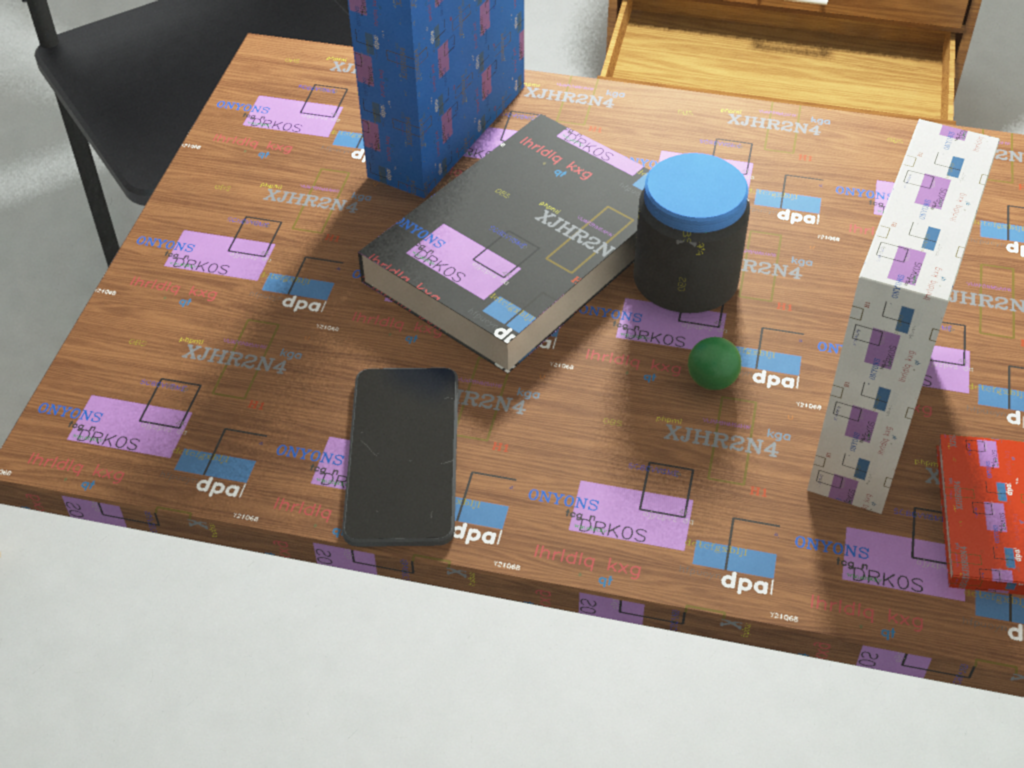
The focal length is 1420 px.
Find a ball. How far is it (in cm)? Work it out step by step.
Position in the image: (714, 363)
Edge pixels: (688, 363), (741, 363)
Size in pixels = 741 - 688 = 53 px
Actual size ≈ 3.9 cm
Depth = focal length × actual size / size in pixels = 1420 × 3.9 / 53 = 104.5 cm
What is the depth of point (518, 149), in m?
1.197
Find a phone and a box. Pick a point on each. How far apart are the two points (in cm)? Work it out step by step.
Phone: pixel (402, 458), depth ≈ 101.1 cm
Box: pixel (899, 312), depth ≈ 84.8 cm
Difference across the image ≈ 32.5 cm
Depth difference = 101.1 - 84.8 = 16.3 cm
Straight-line distance = √(difference across the image² + depth difference²) = √(32.5² + 16.3²) = 36.4 cm
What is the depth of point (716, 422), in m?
1.041
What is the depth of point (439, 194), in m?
1.160
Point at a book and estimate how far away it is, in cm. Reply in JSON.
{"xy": [513, 242], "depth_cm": 112.1}
